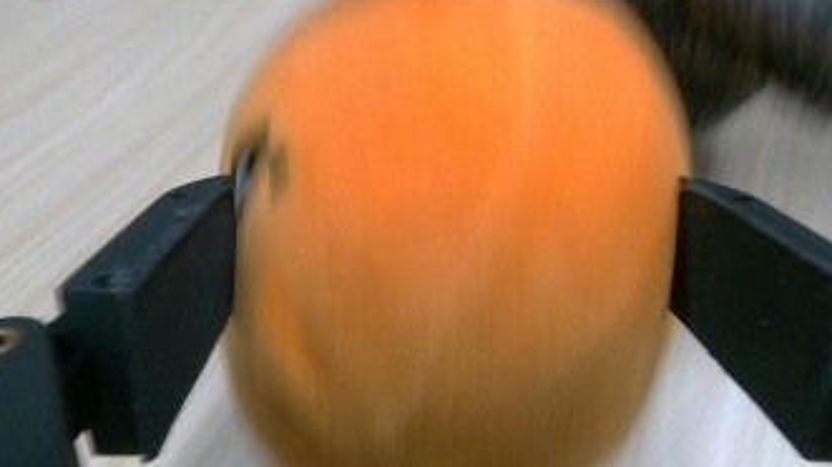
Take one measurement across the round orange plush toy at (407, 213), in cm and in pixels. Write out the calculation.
Real size ~ 7.2 cm
Endpoints: (240, 213), (674, 213)
Size in pixels = 674 - 240 = 434 px
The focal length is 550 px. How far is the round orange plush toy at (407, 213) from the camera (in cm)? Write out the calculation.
Distance from the camera = focal length * real size / size in pixels = 550 * 7.2 / 434 = 9.1 cm
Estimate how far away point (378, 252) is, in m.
0.078
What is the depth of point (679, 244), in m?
0.093
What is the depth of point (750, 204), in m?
0.083
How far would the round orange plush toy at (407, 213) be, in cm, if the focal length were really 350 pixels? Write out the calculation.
Distance from the camera = focal length * real size / size in pixels = 350 * 7.2 / 434 = 5.8 cm
